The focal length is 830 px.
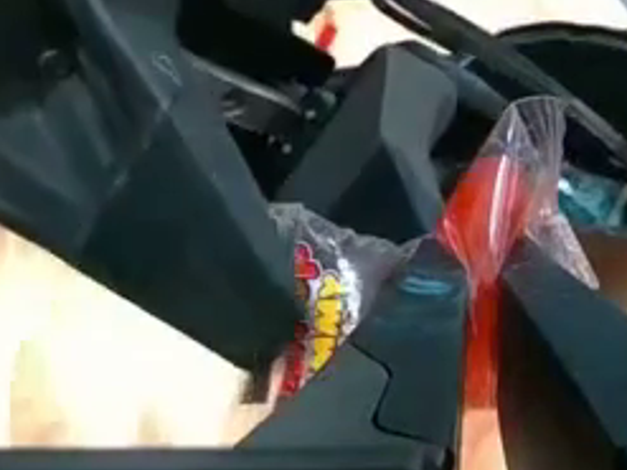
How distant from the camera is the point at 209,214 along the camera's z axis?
4.56 inches

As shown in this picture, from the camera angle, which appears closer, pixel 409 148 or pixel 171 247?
pixel 171 247

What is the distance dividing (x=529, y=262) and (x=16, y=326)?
48.6 centimetres

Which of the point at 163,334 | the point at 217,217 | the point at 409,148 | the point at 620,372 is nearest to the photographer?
the point at 620,372

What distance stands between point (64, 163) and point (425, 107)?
0.262 ft

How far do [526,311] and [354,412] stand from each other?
0.027 m

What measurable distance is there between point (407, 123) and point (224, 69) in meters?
0.042

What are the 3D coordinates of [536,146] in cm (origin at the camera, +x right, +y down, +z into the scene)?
(3.1, -1.2, 11.2)

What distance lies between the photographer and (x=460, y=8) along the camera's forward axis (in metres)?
0.732

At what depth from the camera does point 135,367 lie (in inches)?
20.34

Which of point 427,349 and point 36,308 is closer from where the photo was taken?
point 427,349

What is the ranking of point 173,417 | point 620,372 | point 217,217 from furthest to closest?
point 173,417 → point 217,217 → point 620,372

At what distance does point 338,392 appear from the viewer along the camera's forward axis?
0.222 feet

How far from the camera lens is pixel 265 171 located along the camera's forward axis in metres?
0.197

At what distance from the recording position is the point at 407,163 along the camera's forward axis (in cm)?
16.6

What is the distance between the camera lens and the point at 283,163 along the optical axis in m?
0.195

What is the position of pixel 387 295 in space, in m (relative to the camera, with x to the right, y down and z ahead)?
(0.008, 0.006, 0.087)

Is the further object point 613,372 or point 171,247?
point 171,247

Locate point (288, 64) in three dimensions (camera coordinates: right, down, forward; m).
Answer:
(-0.006, -0.039, 0.190)

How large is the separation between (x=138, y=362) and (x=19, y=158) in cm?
39.3

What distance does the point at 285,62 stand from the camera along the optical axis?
0.189 metres

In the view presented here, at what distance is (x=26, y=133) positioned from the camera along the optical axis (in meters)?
0.140
